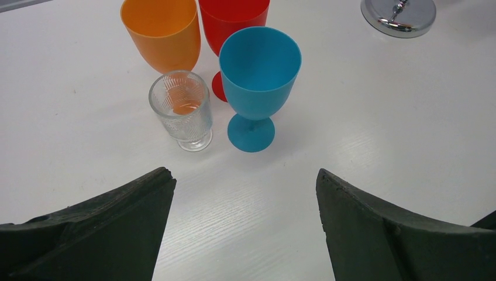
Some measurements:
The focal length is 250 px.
Question: To get farther from the orange cup, which way should the gripper slide sideways in the camera's view, right or left?
Answer: Right.

Question: Assuming x increases rightward, does the orange cup have a larger x-coordinate than the image's centre pixel?
Answer: No.

